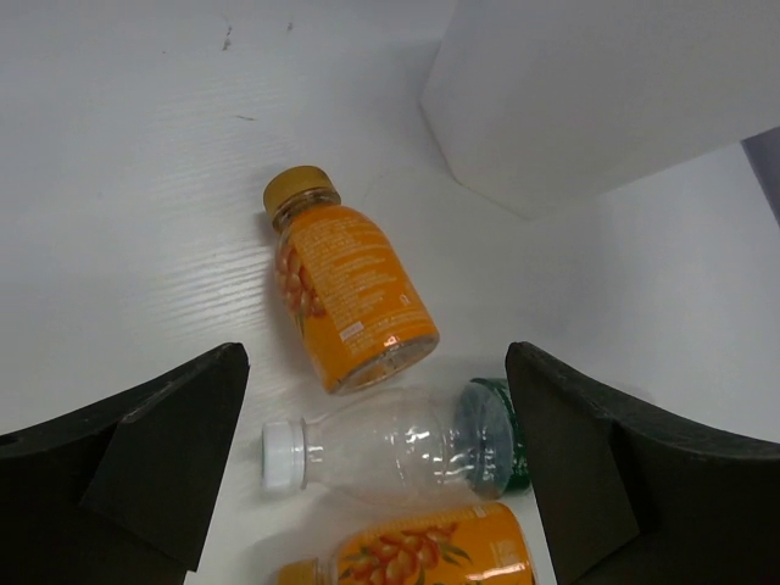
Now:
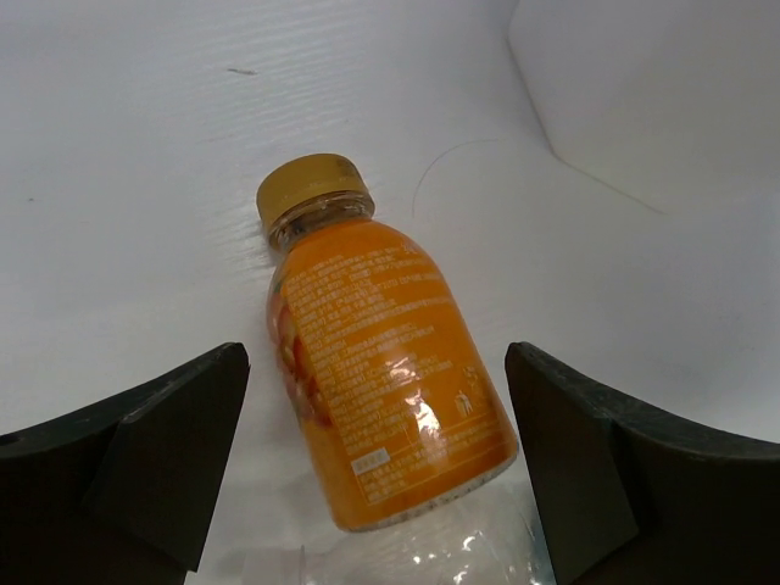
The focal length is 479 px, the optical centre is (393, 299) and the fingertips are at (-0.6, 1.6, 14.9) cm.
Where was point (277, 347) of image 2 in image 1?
[286, 277]
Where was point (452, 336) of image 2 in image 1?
[395, 265]
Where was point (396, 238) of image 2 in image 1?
[358, 213]
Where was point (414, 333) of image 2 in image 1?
[374, 260]
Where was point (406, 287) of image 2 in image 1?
[367, 236]
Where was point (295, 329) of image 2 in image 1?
[300, 261]
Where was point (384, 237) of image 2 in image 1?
[351, 211]
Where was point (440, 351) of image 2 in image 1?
[389, 271]
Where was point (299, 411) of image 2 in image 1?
[301, 316]
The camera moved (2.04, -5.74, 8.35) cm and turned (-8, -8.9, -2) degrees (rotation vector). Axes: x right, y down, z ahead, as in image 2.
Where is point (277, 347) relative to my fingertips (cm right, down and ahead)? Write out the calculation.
Same point in image 1: (286, 277)
Lens distortion: small
Without the rotation = (286, 277) rotated by (8, 8.9, 2) degrees = (363, 208)
Shift in y = 208 - 347 = -139 px
Pixels from centre = 208 - 299 = -91 px
Depth = (focal length * move down - pixels from centre * move ahead) / shift = (479 * (-5.74) - (-91) * 8.35) / (-139) = (-2749.46 - (-759.85)) / (-139) = -1989.61 / (-139) = 14.3 cm
Right of the camera = (x - centre x) * depth / focal length = (277 - 393) * 14.3 / 479 = -3.5 cm
Down from the camera = (y - centre y) * depth / focal length = (347 - 299) * 14.3 / 479 = 1.4 cm
From the fingertips = (right, down, depth) - fingertips = (-3.5, 1.4, 14.3) - (-0.6, 1.6, 14.9) = (-2.9, -0.2, -0.6) cm
Would the fingertips close on that exact spot? maybe
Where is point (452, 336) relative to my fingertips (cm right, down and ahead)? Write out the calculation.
Same point in image 1: (395, 265)
Lens distortion: small
Without the rotation = (395, 265) rotated by (8, 8.9, 2) degrees = (473, 197)
Shift in y = 197 - 336 = -139 px
Pixels from centre = 197 - 299 = -102 px
Depth = (focal length * move down - pixels from centre * move ahead) / shift = (479 * (-5.74) - (-102) * 8.35) / (-139) = (-2749.46 - (-851.7)) / (-139) = -1897.76 / (-139) = 13.7 cm
Right of the camera = (x - centre x) * depth / focal length = (452 - 393) * 13.7 / 479 = 1.7 cm
Down from the camera = (y - centre y) * depth / focal length = (336 - 299) * 13.7 / 479 = 1.1 cm
From the fingertips = (right, down, depth) - fingertips = (1.7, 1.1, 13.7) - (-0.6, 1.6, 14.9) = (2.3, -0.5, -1.2) cm
Would the fingertips close on that exact spot? maybe
